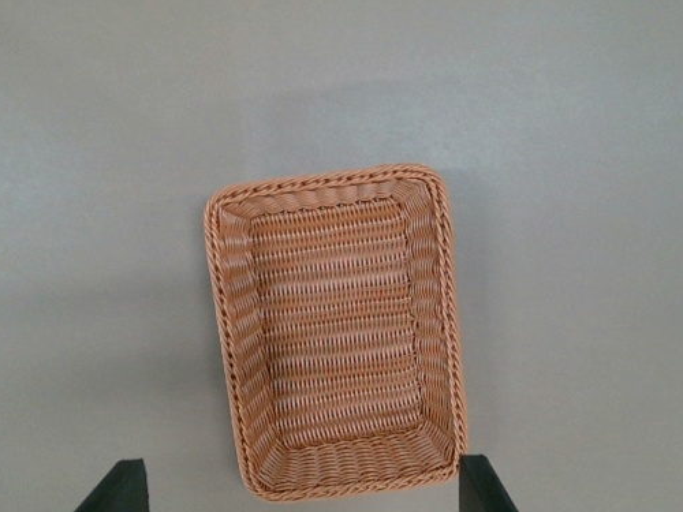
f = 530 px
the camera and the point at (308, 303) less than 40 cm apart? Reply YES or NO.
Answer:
NO
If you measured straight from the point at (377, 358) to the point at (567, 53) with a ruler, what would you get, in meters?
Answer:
0.389 m
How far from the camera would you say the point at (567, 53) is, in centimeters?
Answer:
56.8 cm
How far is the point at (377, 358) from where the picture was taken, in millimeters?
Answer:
597 mm
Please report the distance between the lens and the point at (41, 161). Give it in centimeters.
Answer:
57.4 cm
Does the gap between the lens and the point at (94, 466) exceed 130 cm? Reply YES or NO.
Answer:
NO
